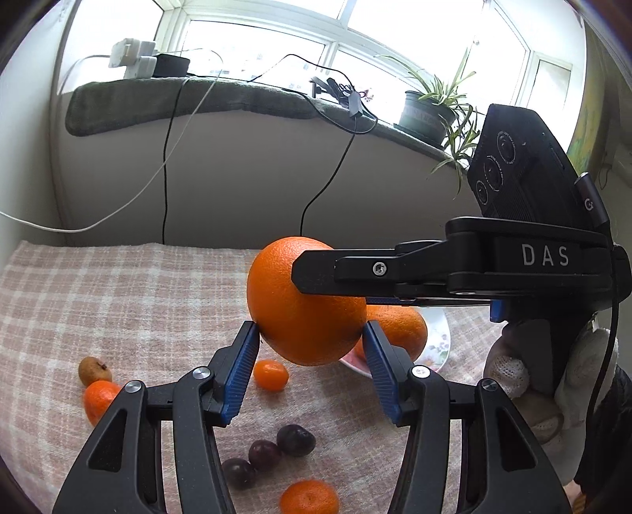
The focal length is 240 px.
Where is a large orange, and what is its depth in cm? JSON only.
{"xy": [308, 329], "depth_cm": 10.5}
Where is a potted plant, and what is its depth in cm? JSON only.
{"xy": [431, 113], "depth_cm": 43.0}
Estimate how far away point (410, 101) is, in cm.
45.1
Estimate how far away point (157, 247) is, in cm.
24.9
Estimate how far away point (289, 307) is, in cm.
10.6
